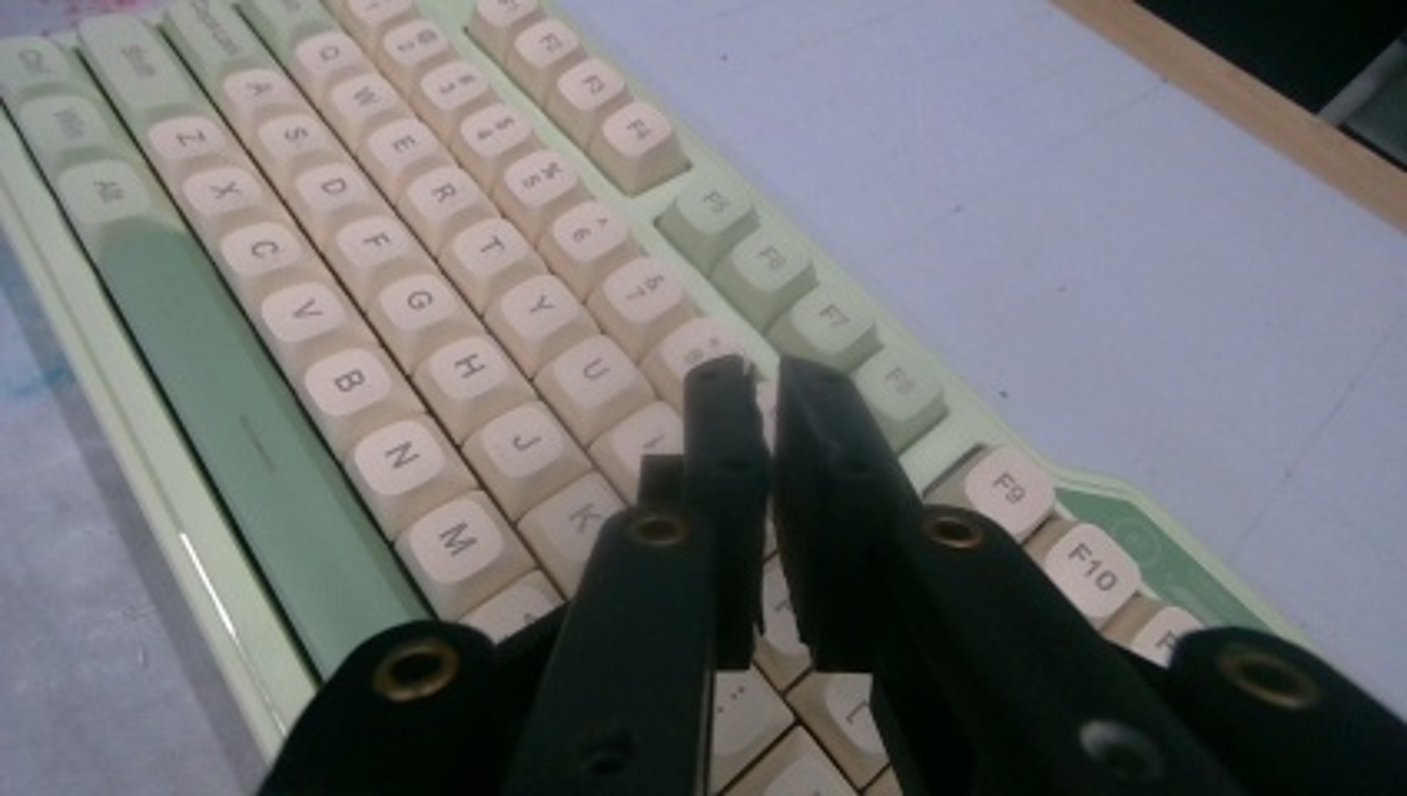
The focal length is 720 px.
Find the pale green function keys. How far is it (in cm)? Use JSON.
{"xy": [781, 273], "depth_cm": 15.3}
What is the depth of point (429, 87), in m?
0.172
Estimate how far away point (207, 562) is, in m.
0.120
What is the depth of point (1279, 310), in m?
0.235
